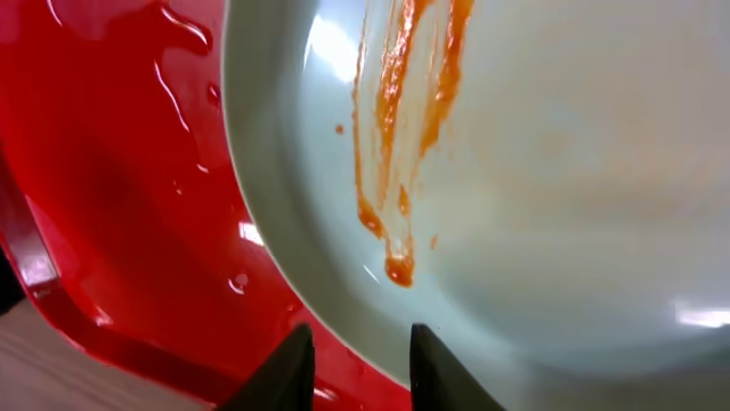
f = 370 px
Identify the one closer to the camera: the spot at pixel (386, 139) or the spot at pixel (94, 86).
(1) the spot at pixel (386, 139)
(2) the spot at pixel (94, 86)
1
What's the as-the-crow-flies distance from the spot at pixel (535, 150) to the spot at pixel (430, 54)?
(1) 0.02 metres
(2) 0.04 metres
2
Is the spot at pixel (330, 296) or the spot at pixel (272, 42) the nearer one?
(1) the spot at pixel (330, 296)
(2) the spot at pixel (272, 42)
2
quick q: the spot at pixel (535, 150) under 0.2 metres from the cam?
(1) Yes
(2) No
1
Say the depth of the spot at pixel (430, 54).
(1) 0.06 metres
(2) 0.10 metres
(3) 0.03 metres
2
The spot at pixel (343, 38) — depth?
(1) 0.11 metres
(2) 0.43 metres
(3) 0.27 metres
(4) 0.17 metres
1
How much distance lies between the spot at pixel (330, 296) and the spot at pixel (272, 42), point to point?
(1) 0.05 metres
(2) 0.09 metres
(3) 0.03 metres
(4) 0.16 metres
2
